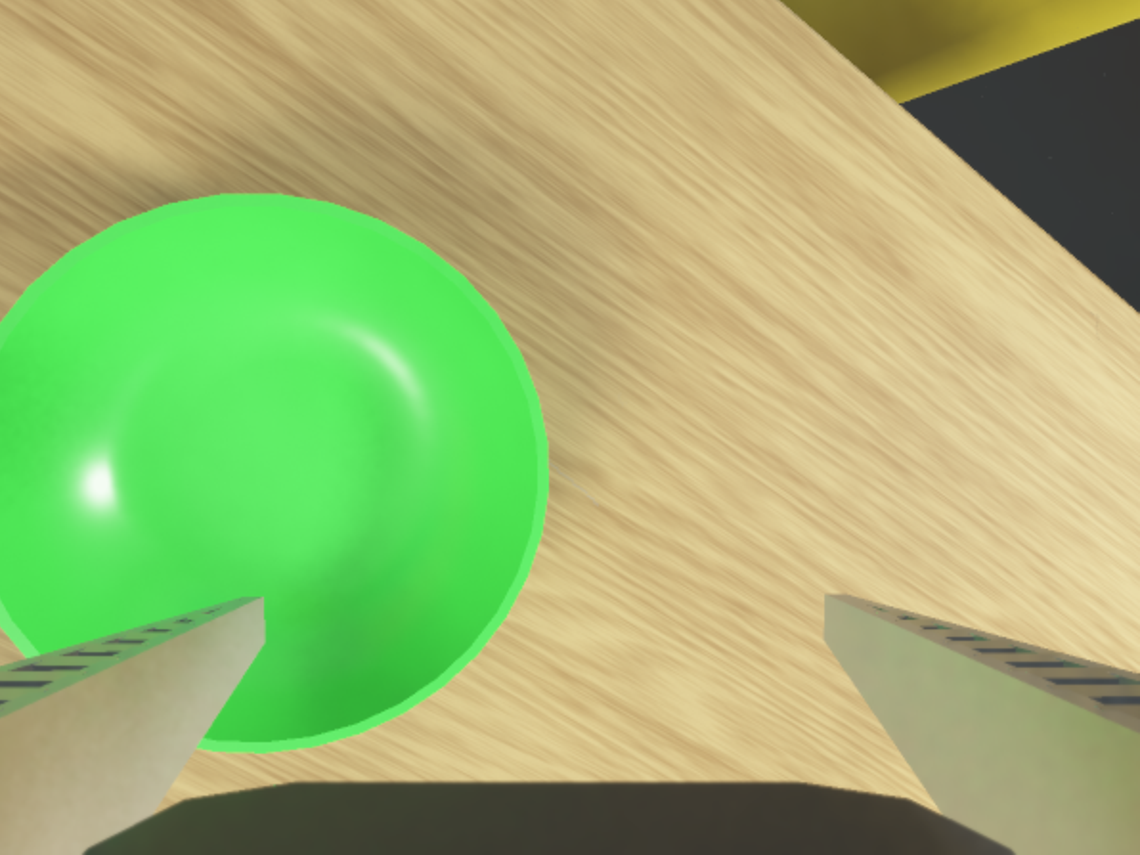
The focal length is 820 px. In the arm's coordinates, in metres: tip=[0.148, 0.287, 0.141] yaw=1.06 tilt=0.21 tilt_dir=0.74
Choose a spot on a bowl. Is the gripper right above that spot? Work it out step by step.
Bowl: pixel (259, 456)
Going straight down, the gripper lands at: (474, 487)
Error right in the picture ≈ -0.060 m
Error up in the picture ≈ 0.010 m
Picture right, in the arm's axes = (cos(yaw), sin(yaw)) = (cos(1.06), sin(1.06)) = (0.489, 0.872)
Picture up, in the arm's axes = (-sin(yaw), cos(yaw)) = (-0.872, 0.489)
Move = error right × picture right + error up × picture up = -0.060 × (0.489, 0.872) + 0.010 × (-0.872, 0.489) = (-0.038, -0.047) m
Target = tip + move = (0.148, 0.287) + (-0.038, -0.047) = (0.110, 0.240) m
Distance to move = √((-0.038)² + (-0.047)²) = 0.060 m
Lined up (within 0.02 m)? 0.060 ≥ 0.02, so no
